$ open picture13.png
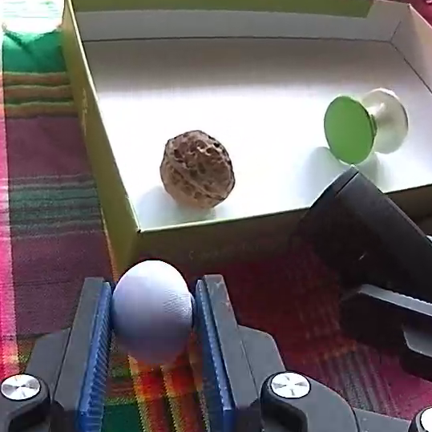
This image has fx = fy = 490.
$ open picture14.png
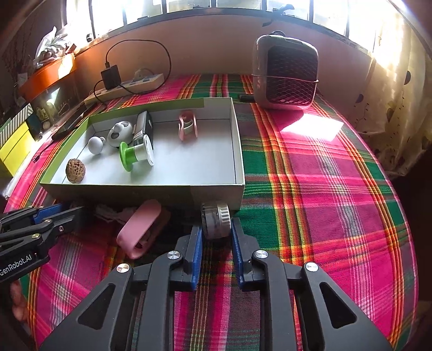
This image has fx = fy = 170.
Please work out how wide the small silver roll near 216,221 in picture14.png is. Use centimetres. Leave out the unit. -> 1.9
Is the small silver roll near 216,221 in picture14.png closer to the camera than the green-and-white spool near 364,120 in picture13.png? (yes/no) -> yes
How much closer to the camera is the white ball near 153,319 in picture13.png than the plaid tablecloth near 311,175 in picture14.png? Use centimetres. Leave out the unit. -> 5.2
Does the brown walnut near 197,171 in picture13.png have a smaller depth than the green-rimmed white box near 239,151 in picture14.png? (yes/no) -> no
